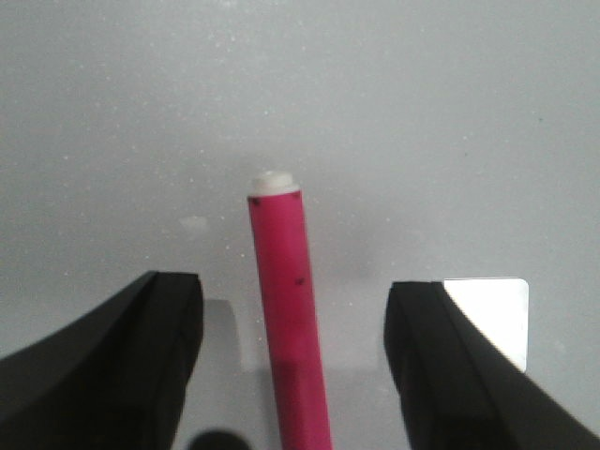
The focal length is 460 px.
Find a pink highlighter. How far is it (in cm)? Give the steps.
Pixel: (276, 199)
Opposite edges: (264, 315), (314, 308)
Span in pixels = sqrt((314 - 264)^2 + (315 - 308)^2) = 50 px
True span: about 1.4 cm
Depth = focal length * true span / span in pixels = 460 * 1.4 / 50 = 12.9 cm
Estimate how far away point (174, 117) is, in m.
0.137
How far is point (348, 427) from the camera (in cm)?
14.7
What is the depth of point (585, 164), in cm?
14.1
